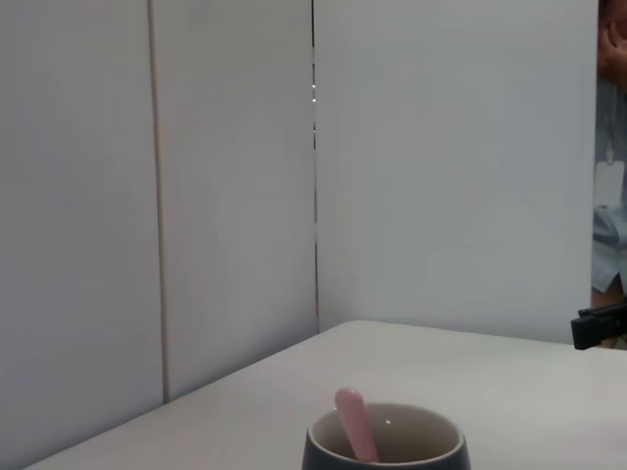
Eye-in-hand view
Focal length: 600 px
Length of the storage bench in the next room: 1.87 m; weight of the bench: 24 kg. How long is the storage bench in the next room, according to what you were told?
1.87 m
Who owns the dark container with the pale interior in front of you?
I can't tell from the photo who owns it.
Depth of pixel (267,279) from the viewer?
82.3 cm
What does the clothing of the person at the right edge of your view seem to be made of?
Woven fabric
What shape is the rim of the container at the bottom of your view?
Round
